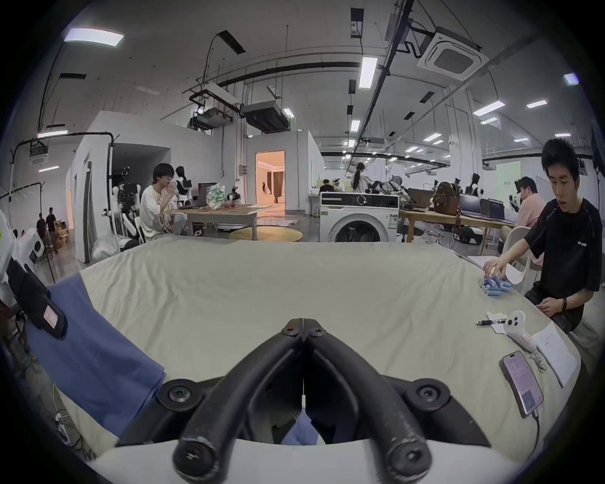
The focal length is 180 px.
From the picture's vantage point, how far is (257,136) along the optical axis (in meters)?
5.735

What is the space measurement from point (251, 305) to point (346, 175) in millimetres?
7807

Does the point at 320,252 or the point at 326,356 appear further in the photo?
the point at 320,252

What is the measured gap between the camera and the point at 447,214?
42.57 inches

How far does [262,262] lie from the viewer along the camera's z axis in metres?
0.706

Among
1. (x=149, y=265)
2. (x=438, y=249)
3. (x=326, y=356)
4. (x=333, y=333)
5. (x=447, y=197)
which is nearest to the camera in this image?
(x=326, y=356)

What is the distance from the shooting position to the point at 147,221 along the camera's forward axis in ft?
4.247

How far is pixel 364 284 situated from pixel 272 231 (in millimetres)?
1568

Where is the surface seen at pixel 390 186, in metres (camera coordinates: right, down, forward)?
(0.776, -0.489, 1.412)

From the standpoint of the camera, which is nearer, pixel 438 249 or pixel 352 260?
pixel 352 260

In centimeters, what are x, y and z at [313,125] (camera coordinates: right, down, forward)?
(47.4, -525.2, 695.4)

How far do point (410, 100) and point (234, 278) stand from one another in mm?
8847

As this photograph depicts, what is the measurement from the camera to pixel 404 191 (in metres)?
1.359

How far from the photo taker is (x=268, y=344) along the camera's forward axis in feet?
0.262

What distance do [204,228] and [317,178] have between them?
5.032m

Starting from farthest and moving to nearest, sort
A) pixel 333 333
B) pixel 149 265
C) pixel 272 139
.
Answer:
pixel 272 139
pixel 149 265
pixel 333 333

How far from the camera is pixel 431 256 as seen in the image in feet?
2.378

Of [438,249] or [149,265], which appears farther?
[438,249]

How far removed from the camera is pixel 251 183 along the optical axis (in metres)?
6.243

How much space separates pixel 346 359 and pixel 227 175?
656.7 cm

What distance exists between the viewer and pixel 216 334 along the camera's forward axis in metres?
0.309

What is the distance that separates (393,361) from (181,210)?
172.0 centimetres

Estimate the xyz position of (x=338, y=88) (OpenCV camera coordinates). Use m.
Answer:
(1.411, -5.966, 5.183)
